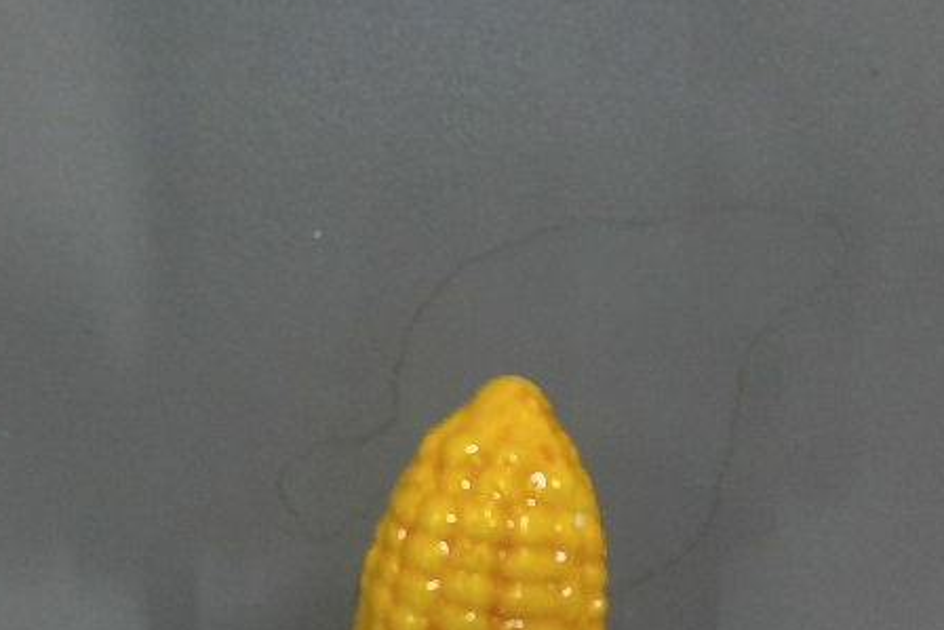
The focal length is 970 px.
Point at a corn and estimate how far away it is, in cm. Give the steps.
Pixel: (479, 616)
Edge pixels: (366, 566), (605, 606)
Size in pixels = √((605 - 366)² + (606 - 566)²) = 242 px
True size ≈ 3.6 cm
Depth = focal length · true size / size in pixels = 970 · 3.6 / 242 = 14.4 cm
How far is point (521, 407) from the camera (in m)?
0.15
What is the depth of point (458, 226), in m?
0.17
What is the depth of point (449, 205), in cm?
17.5
